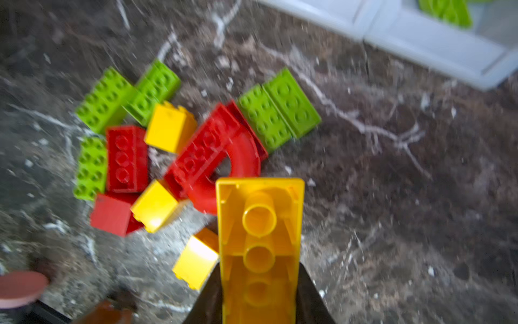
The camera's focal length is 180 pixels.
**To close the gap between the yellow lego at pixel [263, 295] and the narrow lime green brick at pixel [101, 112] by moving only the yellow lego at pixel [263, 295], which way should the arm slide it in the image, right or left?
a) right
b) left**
b

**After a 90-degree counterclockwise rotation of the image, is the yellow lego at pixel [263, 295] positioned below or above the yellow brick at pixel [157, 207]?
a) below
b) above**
b

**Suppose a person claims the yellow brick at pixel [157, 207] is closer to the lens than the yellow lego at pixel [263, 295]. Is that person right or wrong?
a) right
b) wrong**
b

